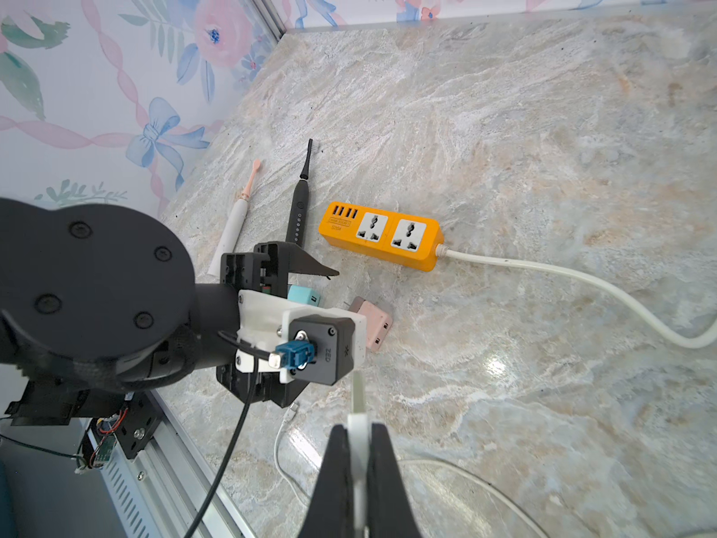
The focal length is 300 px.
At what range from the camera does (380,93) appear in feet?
1.65

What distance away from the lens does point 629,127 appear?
1.037 ft

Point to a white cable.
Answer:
[357,400]

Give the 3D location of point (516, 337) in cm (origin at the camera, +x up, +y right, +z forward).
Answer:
(-6.2, 15.3, 28.8)

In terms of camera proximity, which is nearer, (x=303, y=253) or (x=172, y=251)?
(x=172, y=251)

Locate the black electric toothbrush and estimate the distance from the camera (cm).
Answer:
[298, 214], 44.8 cm

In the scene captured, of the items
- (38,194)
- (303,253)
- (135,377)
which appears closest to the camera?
(135,377)

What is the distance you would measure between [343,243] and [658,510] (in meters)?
0.35

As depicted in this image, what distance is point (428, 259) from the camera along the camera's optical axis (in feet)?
1.08

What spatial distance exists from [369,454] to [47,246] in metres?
0.13

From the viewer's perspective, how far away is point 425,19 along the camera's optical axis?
529mm

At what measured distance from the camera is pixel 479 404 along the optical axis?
280 millimetres

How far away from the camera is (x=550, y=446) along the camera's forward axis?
24.9 cm

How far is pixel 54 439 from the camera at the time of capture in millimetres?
513

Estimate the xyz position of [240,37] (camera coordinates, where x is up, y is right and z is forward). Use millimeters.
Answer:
(519, -282, 728)

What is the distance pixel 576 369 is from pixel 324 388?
0.25m

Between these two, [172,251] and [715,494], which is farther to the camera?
[715,494]

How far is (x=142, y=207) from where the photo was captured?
0.69 m

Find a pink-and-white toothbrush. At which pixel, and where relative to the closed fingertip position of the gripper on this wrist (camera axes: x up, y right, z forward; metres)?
[234,223], offset (0.122, -0.210, 0.412)

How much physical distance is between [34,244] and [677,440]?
389 millimetres
